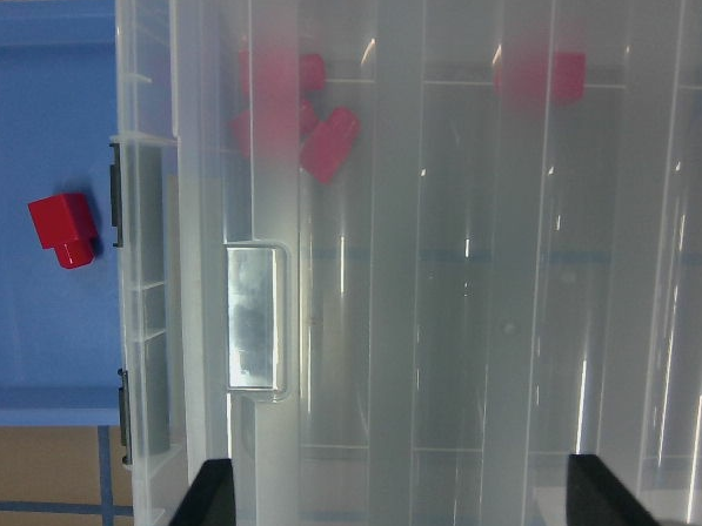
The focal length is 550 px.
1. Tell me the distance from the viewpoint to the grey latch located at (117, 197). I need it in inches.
10.9 in.
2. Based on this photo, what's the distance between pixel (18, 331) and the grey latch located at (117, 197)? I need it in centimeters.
25.8 cm.
